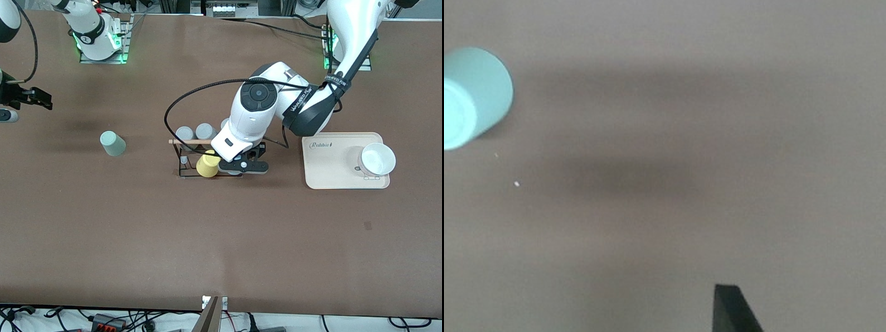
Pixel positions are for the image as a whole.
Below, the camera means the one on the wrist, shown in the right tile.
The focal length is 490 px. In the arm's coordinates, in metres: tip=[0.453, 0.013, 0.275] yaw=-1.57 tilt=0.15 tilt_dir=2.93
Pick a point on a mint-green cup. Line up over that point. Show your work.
Mint-green cup: at (457, 97)
Spot straight below the gripper: (601, 104)
Offset right in the image ≈ -0.100 m
Offset up in the image ≈ 0.025 m
Image right, in the arm's axes = (cos(yaw), sin(yaw)) = (cos(-1.57), sin(-1.57)) = (0.001, -1.000)
Image up, in the arm's axes = (-sin(yaw), cos(yaw)) = (1.000, 0.001)
Move = offset right × image right + offset up × image up = -0.100 × (0.001, -1.000) + 0.025 × (1.000, 0.001) = (0.025, 0.100) m
Target = tip + move = (0.453, 0.013) + (0.025, 0.100) = (0.478, 0.113) m
Distance to move = √(0.025² + 0.100²) = 0.103 m
Lined up already (within 0.02 m)? 0.103 ≥ 0.02, so no
